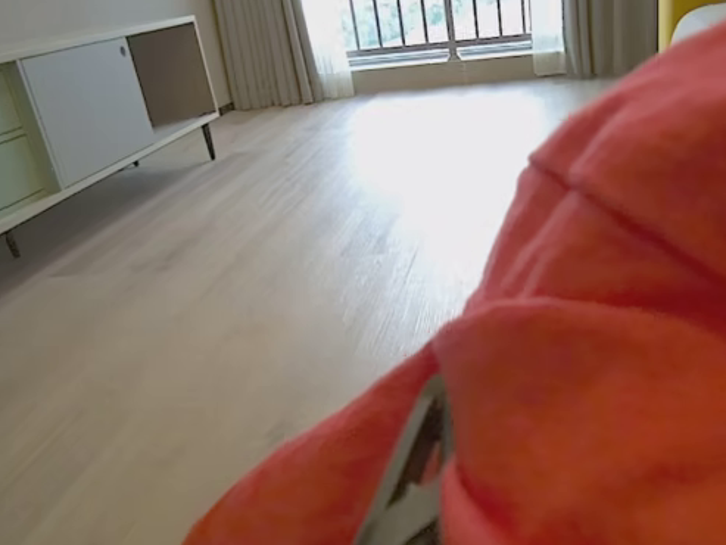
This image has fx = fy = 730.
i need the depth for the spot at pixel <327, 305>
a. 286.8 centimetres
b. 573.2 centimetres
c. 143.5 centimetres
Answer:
c. 143.5 centimetres
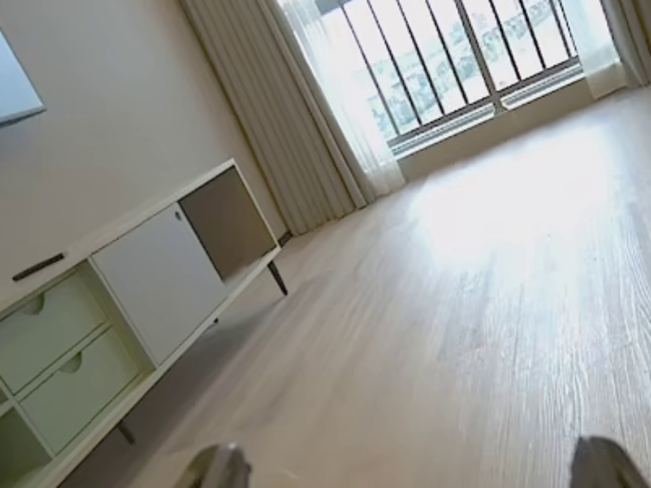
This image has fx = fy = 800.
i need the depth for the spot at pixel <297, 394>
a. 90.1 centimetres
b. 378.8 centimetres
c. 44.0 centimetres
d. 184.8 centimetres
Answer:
d. 184.8 centimetres
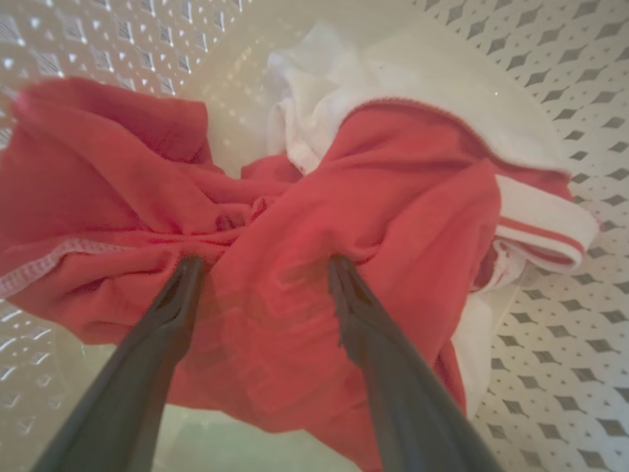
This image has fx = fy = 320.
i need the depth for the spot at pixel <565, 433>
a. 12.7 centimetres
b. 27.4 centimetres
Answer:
a. 12.7 centimetres
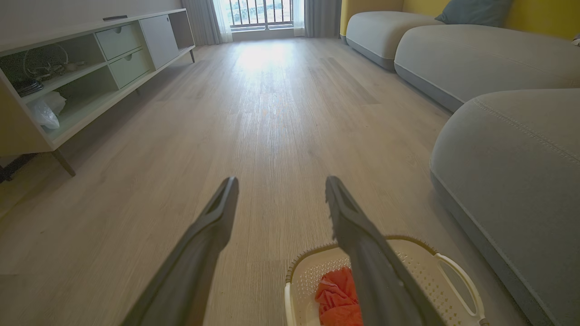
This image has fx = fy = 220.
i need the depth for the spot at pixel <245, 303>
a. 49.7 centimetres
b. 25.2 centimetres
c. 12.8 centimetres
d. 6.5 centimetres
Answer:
a. 49.7 centimetres
